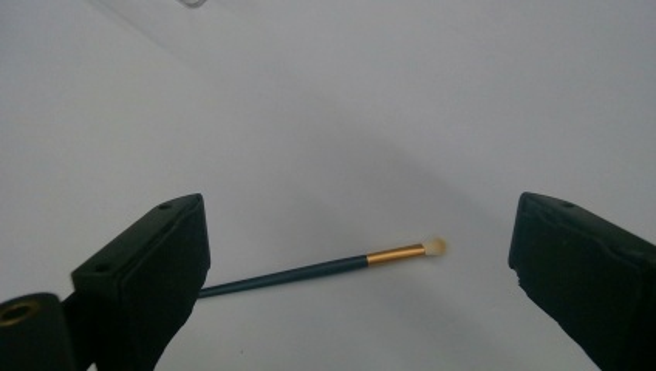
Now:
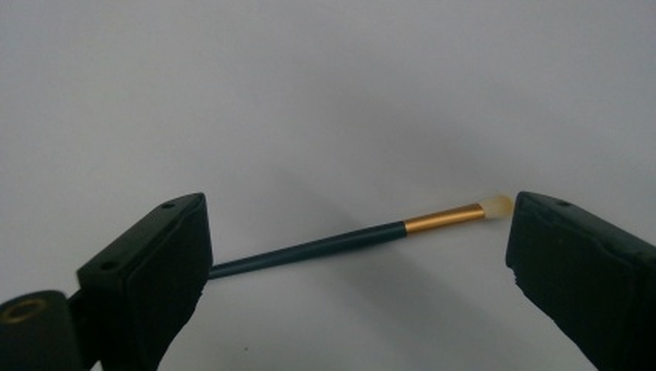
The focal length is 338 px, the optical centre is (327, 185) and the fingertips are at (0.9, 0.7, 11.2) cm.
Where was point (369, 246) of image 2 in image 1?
[339, 273]
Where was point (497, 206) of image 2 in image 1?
[434, 246]
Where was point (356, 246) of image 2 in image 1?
[331, 272]
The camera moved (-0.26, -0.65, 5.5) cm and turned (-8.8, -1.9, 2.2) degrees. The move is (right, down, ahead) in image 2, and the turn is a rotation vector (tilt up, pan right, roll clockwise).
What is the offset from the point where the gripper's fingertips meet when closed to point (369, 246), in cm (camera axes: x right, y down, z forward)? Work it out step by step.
In image 1: (339, 273)
Lens distortion: small
With the camera's turn undone = (339, 273) rotated by (8.8, 1.9, -2.2) degrees = (352, 219)
Shift in y = 219 − 246 = -27 px
Pixels from centre = 219 − 185 = 34 px
Depth = (focal length × move down − pixels from centre × move ahead) ÷ shift = (338 × (-0.65) − 34 × 5.5) ÷ (-27) = (-219.7 − 187) ÷ (-27) = -406.7 ÷ (-27) = 15.1 cm
Right of the camera = (x − centre x) × depth ÷ focal length = (369 − 327) × 15.1 ÷ 338 = 1.9 cm
Down from the camera = (y − centre y) × depth ÷ focal length = (246 − 185) × 15.1 ÷ 338 = 2.7 cm
From the fingertips = (right, down, depth) − fingertips = (1.9, 2.7, 15.1) − (0.9, 0.7, 11.2) = (1.0, 2.0, 3.9) cm
Between the fingers? no
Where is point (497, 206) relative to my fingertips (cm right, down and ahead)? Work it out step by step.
In image 1: (434, 246)
Lens distortion: small
With the camera's turn undone = (434, 246) rotated by (8.8, 1.9, -2.2) degrees = (446, 189)
Shift in x = 446 − 497 = -51 px
Pixels from centre = 446 − 327 = 119 px
Depth = (focal length × move right − pixels from centre × move ahead) ÷ shift = (338 × (-0.26) − 119 × 5.5) ÷ (-51) = (-87.88 − 654.5) ÷ (-51) = -742.38 ÷ (-51) = 14.6 cm
Right of the camera = (x − centre x) × depth ÷ focal length = (497 − 327) × 14.6 ÷ 338 = 7.3 cm
Down from the camera = (y − centre y) × depth ÷ focal length = (206 − 185) × 14.6 ÷ 338 = 0.9 cm
From the fingertips = (right, down, depth) − fingertips = (7.3, 0.9, 14.6) − (0.9, 0.7, 11.2) = (6.4, 0.2, 3.4) cm
Between the fingers? no
